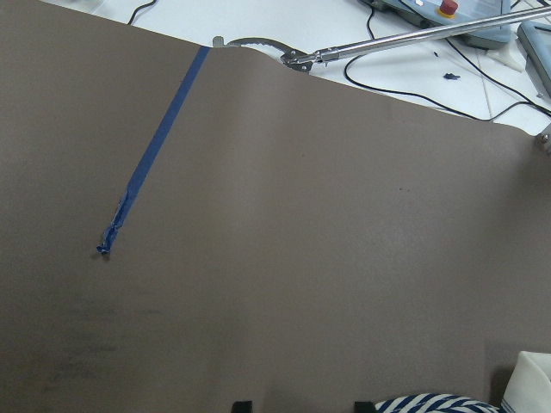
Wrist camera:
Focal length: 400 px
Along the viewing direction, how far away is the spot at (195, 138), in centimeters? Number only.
33.9
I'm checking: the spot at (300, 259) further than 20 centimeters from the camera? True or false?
true
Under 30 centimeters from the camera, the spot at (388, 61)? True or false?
false
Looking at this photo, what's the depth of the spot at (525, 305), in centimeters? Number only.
30.7
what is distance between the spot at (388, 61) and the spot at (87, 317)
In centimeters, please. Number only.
59.6
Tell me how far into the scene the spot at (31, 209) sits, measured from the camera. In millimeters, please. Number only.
275
